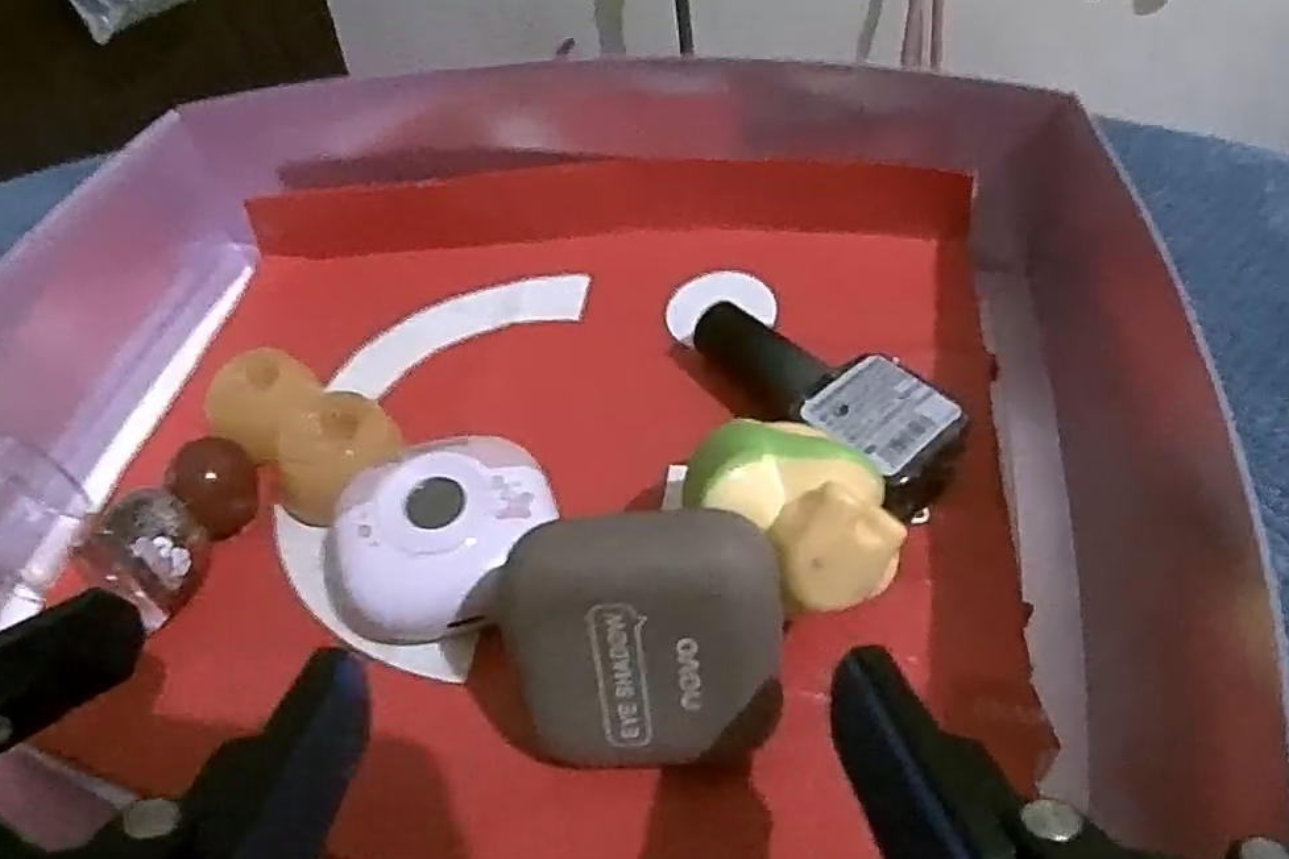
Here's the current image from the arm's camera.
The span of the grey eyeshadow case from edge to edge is 1.9 inches.
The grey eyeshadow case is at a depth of 5.2 inches.
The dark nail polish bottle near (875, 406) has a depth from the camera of 6.9 inches.
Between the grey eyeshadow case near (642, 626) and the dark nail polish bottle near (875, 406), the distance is 3.2 inches.
